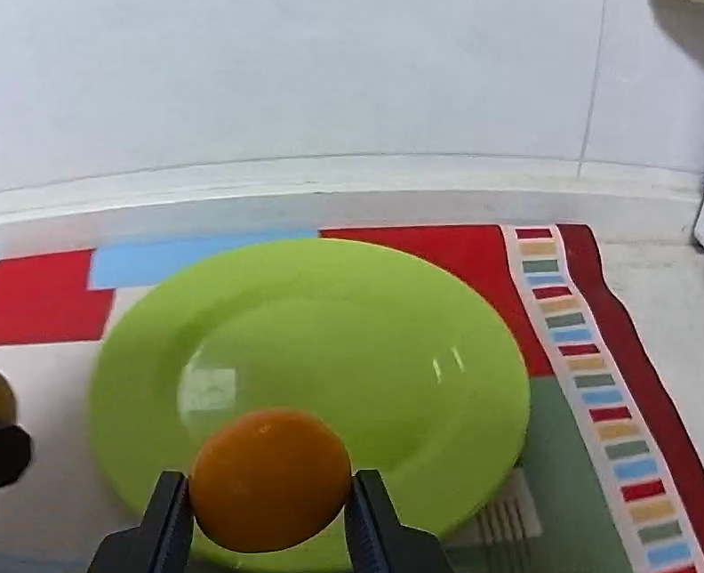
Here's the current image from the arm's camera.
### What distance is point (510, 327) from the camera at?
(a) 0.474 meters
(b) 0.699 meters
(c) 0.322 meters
c

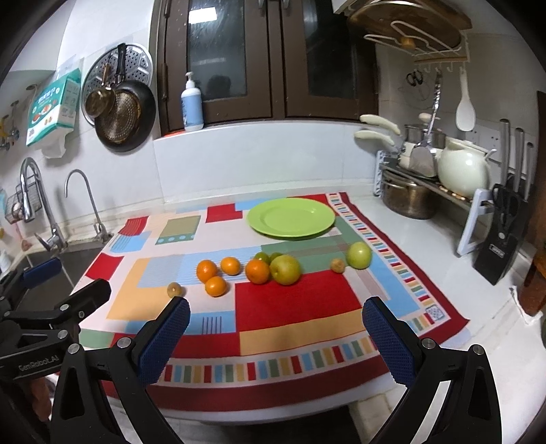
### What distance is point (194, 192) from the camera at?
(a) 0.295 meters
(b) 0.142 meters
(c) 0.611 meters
c

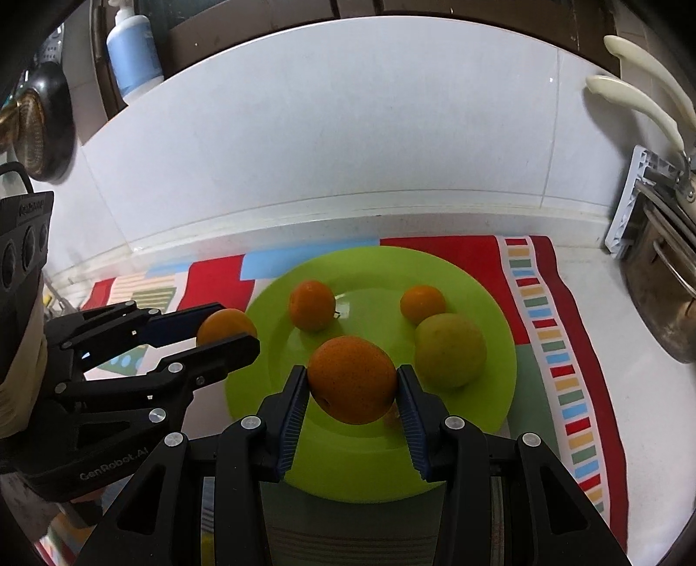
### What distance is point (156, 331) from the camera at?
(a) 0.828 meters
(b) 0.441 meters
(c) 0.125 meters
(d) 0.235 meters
c

